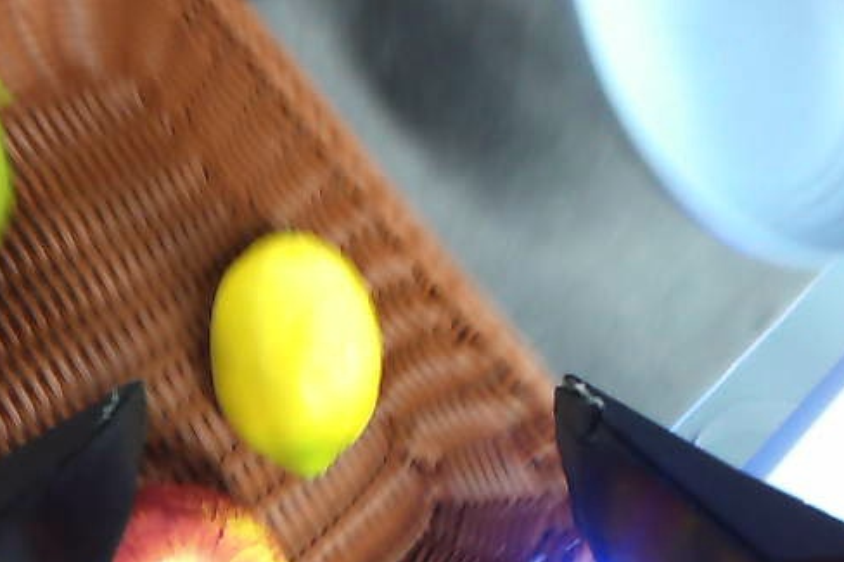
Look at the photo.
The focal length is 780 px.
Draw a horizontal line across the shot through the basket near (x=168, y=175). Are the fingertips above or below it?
The fingertips appear below the basket near (x=168, y=175) in the shot.

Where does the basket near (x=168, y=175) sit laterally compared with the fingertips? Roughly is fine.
3in left, roughly.

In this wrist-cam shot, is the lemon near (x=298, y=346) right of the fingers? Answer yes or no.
No

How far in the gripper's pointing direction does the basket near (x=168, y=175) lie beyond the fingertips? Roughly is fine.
Looks like 7in.

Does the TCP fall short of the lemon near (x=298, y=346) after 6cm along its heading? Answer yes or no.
Yes

